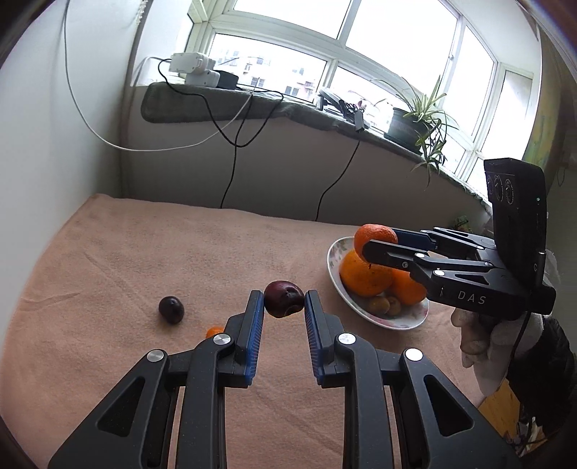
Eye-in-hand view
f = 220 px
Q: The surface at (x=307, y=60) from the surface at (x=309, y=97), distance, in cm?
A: 23.2
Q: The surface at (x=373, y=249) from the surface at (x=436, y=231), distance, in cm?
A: 9.2
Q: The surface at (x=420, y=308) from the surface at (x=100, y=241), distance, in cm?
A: 45.6
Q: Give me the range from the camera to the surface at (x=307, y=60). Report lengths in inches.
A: 36.2
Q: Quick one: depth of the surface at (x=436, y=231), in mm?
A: 191
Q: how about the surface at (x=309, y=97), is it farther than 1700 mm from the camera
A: Nope
